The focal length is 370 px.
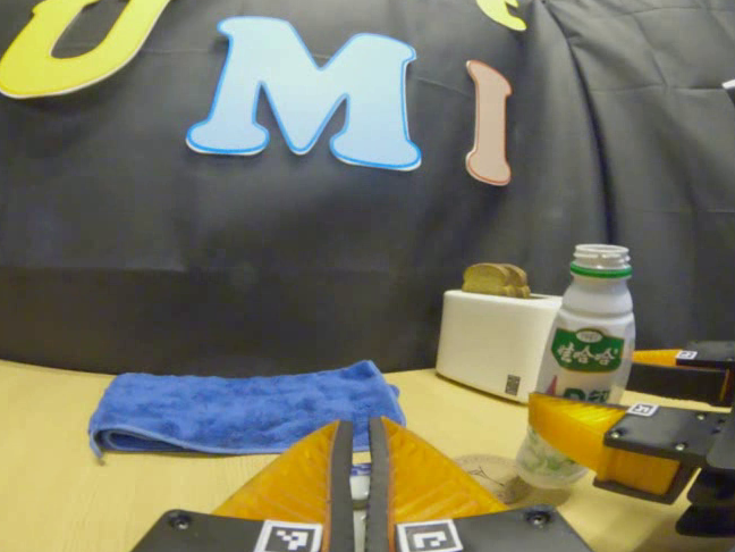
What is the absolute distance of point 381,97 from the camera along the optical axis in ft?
1.985

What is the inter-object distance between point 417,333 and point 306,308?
0.219 meters

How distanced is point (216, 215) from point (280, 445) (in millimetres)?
389

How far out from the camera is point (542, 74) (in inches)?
28.77

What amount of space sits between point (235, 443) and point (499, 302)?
417mm

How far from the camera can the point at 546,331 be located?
17.76 inches

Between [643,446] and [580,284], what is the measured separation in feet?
0.444

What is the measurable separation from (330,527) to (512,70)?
0.980m

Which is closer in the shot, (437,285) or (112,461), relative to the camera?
(112,461)

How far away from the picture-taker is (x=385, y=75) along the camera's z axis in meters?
0.605

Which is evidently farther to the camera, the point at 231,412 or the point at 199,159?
the point at 199,159

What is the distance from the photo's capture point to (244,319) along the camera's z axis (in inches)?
22.14

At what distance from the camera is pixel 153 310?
50.7cm

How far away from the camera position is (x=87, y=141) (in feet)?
1.414

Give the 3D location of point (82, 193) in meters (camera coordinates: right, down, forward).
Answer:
(-0.456, -0.146, 0.441)

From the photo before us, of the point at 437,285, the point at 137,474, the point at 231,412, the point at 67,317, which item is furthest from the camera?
the point at 437,285

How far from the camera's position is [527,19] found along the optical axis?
71.9 centimetres

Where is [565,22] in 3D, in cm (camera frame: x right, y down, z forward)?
(57.9, -82.3, 68.4)

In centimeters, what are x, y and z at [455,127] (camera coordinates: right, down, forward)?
(17.6, -33.3, 66.4)

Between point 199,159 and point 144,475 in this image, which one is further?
point 199,159

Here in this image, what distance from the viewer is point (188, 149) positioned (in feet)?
1.651

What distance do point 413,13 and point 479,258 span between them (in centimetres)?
64.8

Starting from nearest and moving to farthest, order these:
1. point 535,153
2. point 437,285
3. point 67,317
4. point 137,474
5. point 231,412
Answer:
point 137,474
point 231,412
point 67,317
point 437,285
point 535,153
